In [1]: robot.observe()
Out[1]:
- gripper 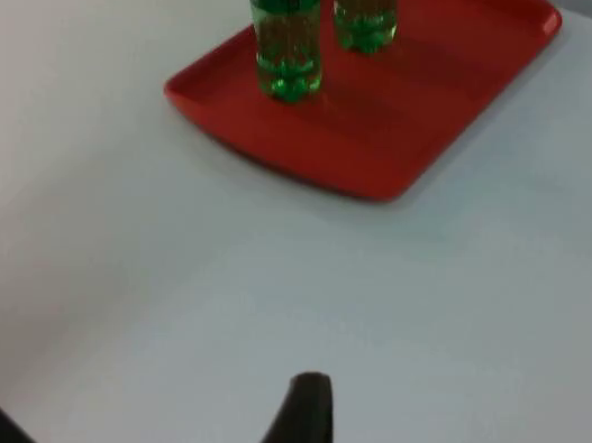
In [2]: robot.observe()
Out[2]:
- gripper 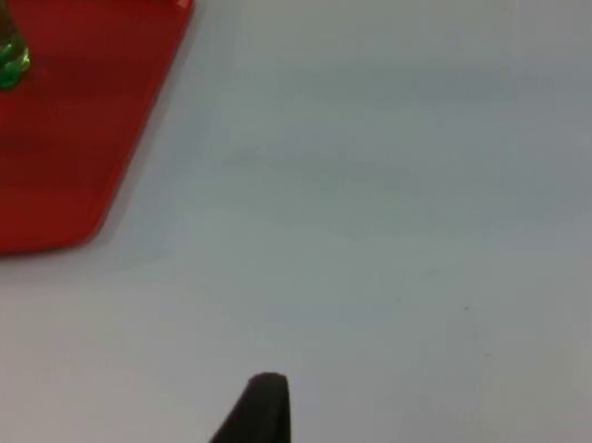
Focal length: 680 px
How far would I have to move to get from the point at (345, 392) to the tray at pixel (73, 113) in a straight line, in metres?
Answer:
About 0.355m apart.
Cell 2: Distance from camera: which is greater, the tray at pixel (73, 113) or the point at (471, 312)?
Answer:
The tray at pixel (73, 113) is farther.
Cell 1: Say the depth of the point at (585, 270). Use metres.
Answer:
It's roughly 0.491m from the lens.
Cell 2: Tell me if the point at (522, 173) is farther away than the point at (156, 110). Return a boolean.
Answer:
False
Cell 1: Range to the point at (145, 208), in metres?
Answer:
Around 0.557m.
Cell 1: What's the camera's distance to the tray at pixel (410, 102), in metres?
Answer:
It's about 0.636m away.
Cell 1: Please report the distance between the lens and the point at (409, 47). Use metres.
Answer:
That's 0.699m.
